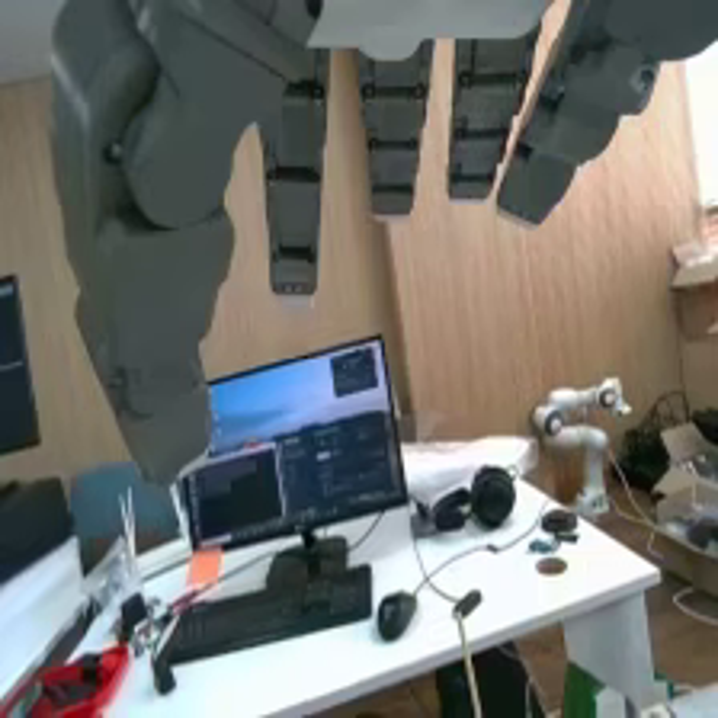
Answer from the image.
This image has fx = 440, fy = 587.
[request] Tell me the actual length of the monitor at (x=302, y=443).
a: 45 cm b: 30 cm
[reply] a: 45 cm
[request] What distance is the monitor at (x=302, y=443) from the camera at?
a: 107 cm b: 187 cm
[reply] a: 107 cm
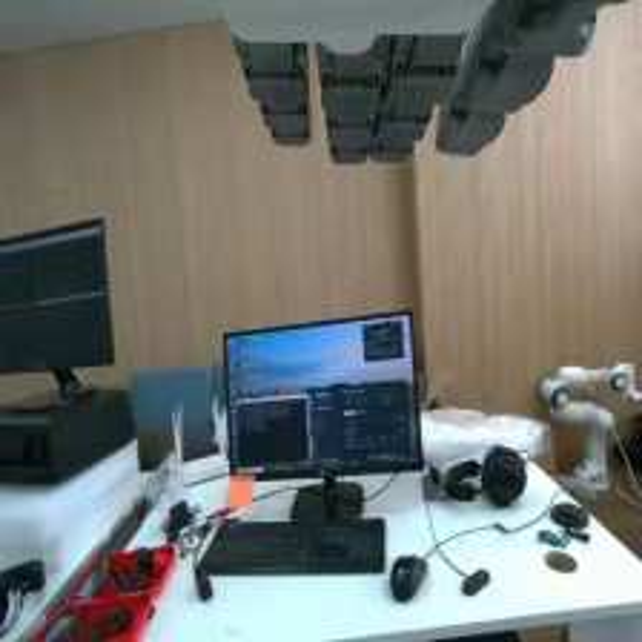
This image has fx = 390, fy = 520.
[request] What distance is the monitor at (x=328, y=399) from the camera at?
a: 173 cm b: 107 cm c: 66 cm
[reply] b: 107 cm
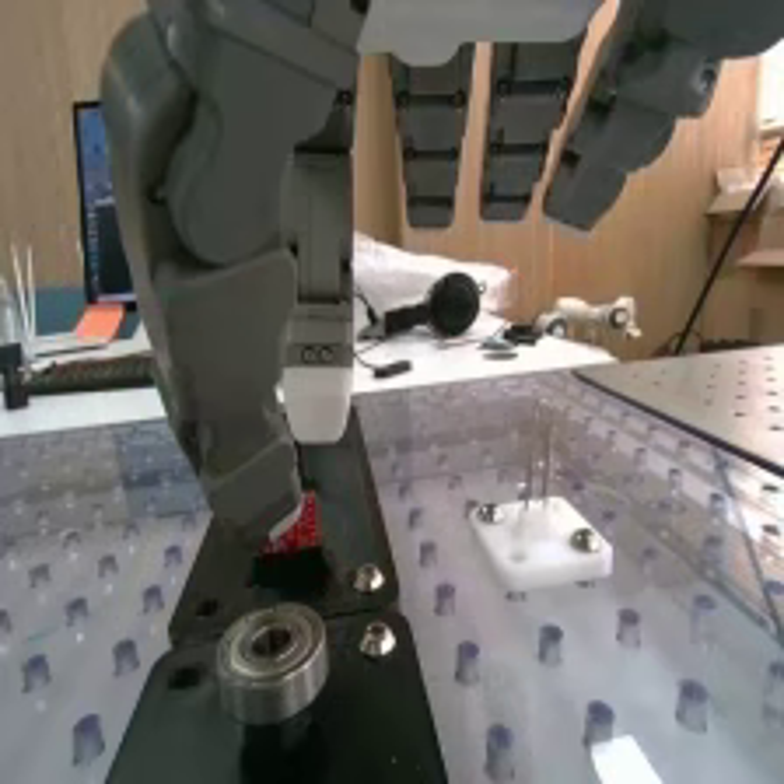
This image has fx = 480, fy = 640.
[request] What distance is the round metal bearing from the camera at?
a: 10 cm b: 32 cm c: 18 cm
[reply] a: 10 cm
